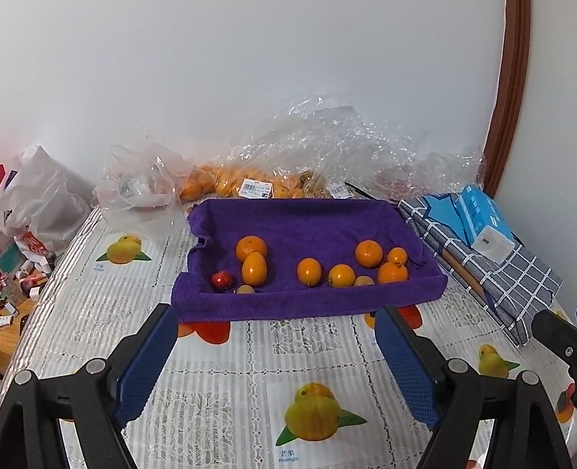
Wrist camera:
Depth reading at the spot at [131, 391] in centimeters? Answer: 6.4 cm
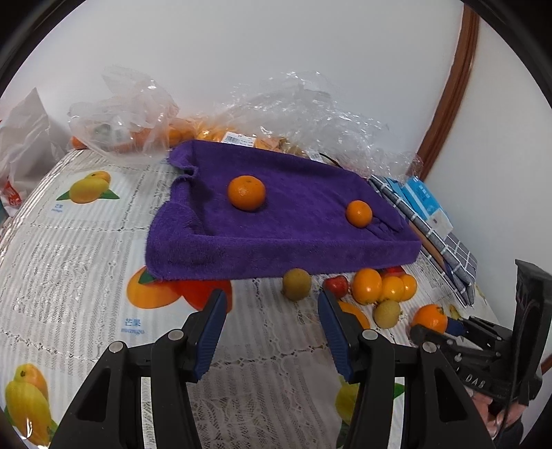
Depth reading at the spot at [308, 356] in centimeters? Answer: 13.7 cm
